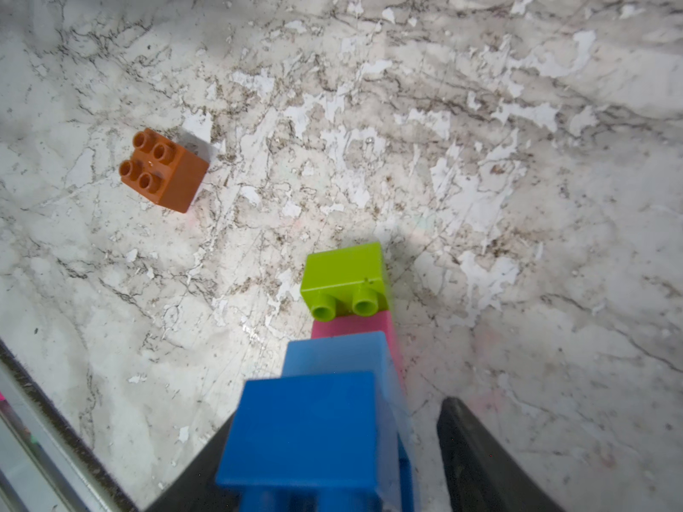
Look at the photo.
the spot at column 497, row 408 camera range	119 mm.
the spot at column 89, row 266 to the spot at column 287, row 239 straight line	138 mm.
farther one between the spot at column 287, row 239 and the spot at column 89, row 266	The spot at column 89, row 266.
